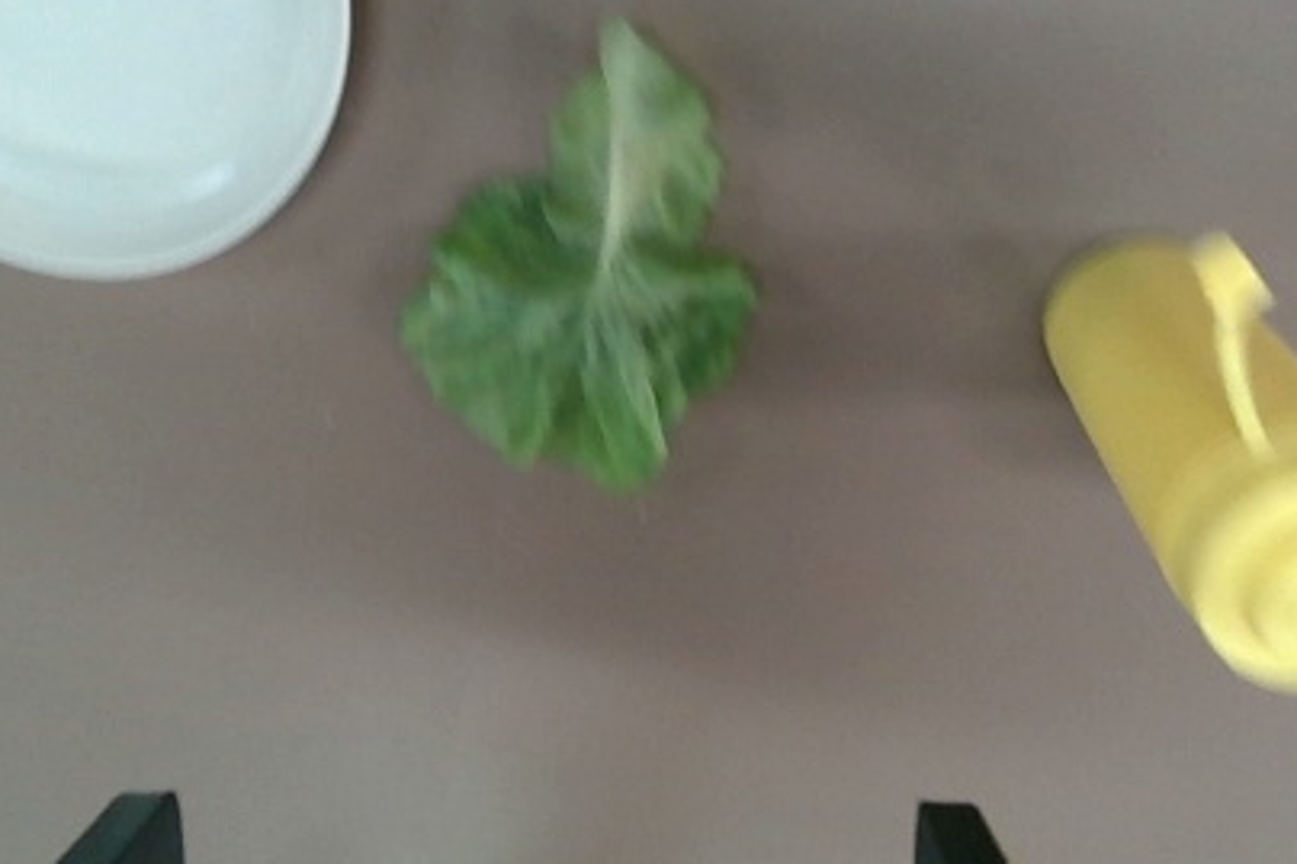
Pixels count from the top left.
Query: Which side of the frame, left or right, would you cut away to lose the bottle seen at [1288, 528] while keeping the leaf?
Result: right
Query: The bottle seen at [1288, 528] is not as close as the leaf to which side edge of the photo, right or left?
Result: left
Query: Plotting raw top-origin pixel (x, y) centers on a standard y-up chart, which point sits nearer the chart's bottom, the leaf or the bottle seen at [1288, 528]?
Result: the leaf
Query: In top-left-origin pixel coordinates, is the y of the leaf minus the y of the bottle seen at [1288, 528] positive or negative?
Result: negative
